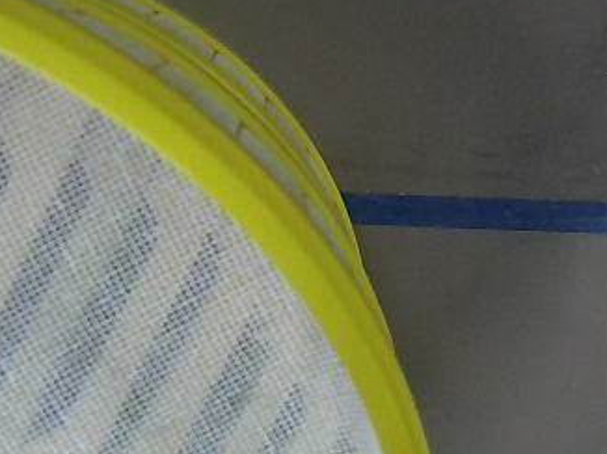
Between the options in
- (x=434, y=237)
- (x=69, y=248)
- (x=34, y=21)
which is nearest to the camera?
(x=34, y=21)

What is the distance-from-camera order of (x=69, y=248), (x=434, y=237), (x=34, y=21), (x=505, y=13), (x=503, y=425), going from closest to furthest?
(x=34, y=21)
(x=69, y=248)
(x=505, y=13)
(x=434, y=237)
(x=503, y=425)

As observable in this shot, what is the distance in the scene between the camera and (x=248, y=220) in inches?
4.83

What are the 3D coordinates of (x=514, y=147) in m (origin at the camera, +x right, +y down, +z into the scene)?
(0.063, -0.024, 0.254)

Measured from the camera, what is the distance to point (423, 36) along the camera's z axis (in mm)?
243

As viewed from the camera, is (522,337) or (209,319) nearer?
(209,319)

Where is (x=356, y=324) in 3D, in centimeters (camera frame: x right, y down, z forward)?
(0.8, 1.5, 12.8)

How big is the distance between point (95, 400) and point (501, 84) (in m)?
0.146

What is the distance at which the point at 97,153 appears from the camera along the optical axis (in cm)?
15.4

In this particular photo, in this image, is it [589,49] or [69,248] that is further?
[589,49]

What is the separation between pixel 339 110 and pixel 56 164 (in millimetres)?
110

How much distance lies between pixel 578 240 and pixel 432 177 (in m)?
0.051

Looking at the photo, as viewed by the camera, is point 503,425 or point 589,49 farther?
point 503,425

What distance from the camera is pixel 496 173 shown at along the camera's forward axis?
0.256m

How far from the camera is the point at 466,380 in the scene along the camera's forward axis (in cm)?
27.8

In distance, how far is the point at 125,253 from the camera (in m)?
0.160

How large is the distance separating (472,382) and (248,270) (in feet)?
0.466

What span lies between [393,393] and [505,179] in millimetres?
138

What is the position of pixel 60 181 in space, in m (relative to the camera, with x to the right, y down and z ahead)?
(-0.043, -0.008, 0.156)

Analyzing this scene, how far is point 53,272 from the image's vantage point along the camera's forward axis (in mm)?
162

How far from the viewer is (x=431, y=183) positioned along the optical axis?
257 mm

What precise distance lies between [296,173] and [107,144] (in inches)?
1.33

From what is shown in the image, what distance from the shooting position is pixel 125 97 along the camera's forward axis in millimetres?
119
